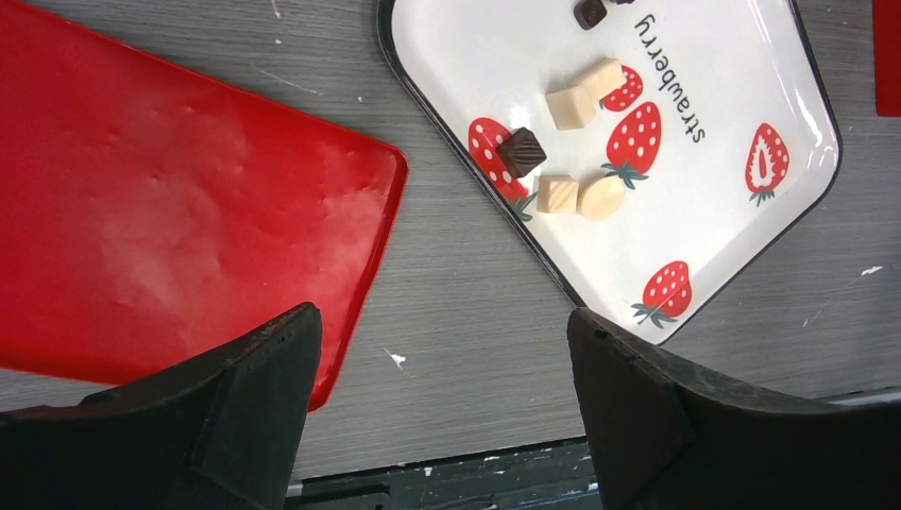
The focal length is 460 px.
- To centre the red strawberry prints in the frame, would a left or right pan of the camera help? Answer in JSON.
- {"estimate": "right"}
- With the gripper at the image centre, which of its sides is less likely to bump the red strawberry prints, right or left? Answer in JSON.
- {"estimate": "left"}
- Looking at a transparency of this image from its reverse side, is the white tray @ (733, 63) to the left or right? Answer in JSON.
- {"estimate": "left"}
- Scanning the photo from its left edge to its right, does the centre come before or after the white tray @ (733, 63)? Answer in JSON.
- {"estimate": "before"}
